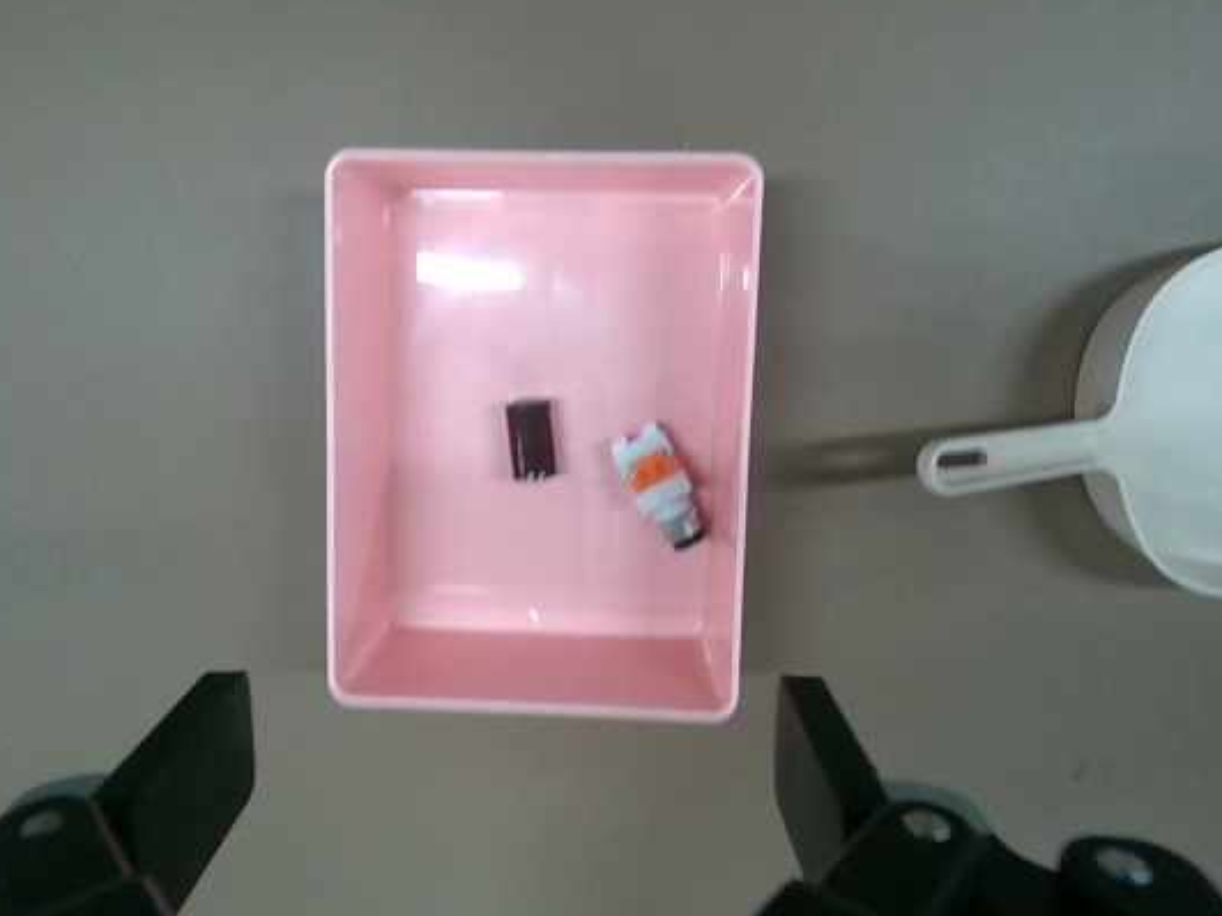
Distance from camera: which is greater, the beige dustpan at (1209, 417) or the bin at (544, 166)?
the beige dustpan
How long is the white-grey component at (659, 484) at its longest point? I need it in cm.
8.0 centimeters
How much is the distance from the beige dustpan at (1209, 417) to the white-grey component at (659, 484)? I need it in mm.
367 millimeters
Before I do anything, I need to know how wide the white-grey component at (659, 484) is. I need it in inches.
1.5 inches
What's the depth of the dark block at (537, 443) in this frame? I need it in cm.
59.2 centimeters
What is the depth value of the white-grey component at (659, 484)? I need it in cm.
58.1 centimeters
